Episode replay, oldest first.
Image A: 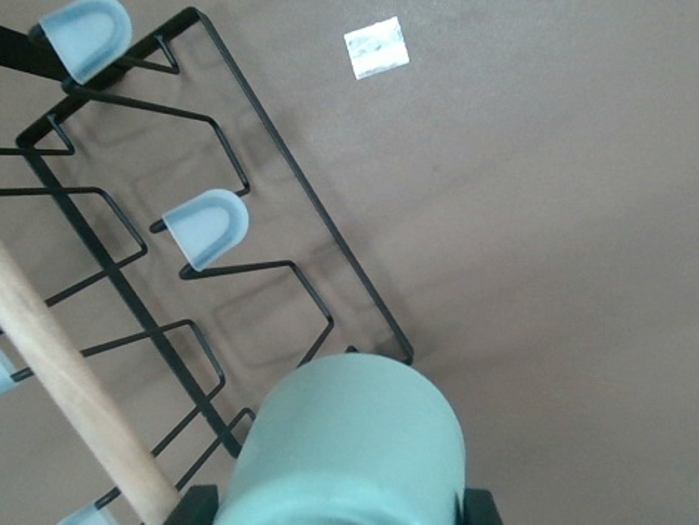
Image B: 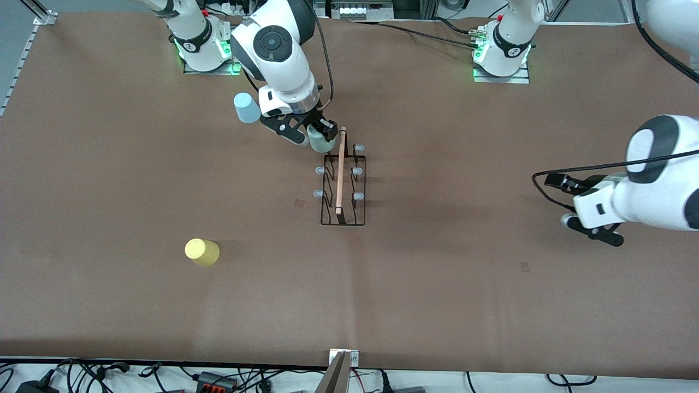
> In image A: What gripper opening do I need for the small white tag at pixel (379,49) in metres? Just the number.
0.031
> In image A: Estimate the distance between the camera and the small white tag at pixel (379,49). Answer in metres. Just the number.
0.303
